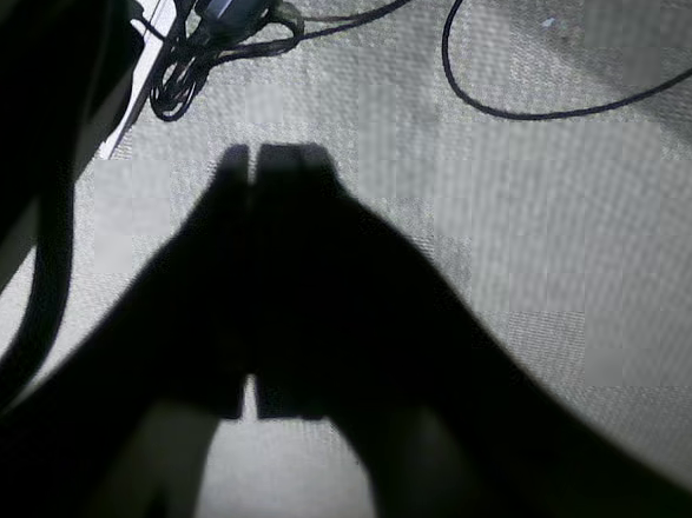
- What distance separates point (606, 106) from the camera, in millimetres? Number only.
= 642
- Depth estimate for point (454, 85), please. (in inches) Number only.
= 25.2
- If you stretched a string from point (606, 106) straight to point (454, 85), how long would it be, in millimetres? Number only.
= 146
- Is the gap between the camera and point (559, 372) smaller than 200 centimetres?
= Yep
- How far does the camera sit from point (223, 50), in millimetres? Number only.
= 609
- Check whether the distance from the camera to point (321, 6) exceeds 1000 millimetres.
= Nope
